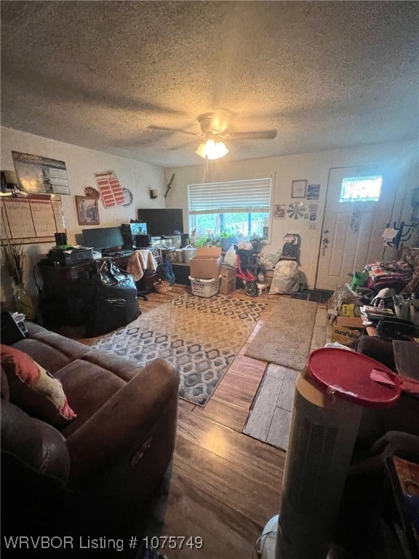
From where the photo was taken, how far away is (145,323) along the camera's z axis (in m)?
2.83

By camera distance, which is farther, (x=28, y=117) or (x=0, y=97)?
(x=28, y=117)

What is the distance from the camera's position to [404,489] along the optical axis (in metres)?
0.56

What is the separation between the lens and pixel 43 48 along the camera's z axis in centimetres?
129

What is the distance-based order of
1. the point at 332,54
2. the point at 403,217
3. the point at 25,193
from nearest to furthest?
the point at 332,54, the point at 25,193, the point at 403,217

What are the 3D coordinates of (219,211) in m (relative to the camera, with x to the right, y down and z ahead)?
(0.20, -1.38, 4.48)

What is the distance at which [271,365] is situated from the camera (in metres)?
2.05

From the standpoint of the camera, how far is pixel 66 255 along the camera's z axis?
2.67m

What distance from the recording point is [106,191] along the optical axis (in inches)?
143

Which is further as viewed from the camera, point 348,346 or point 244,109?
point 244,109

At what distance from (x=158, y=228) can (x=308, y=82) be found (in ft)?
10.7

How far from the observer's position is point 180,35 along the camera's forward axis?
1.20 m

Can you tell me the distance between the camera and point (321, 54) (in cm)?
134

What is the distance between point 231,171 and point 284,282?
89.5 inches

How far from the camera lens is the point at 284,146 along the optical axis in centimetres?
324

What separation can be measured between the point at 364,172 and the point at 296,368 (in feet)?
10.4

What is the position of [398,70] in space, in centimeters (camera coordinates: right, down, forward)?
(127, -140, 148)

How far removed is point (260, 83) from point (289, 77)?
208 millimetres

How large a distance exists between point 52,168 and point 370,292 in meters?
4.18

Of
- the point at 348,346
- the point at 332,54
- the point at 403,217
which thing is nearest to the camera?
the point at 332,54

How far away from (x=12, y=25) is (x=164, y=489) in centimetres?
249

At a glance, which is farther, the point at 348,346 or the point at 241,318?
the point at 241,318

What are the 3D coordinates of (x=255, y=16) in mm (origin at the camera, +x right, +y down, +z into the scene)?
(227, -1292, 1082)
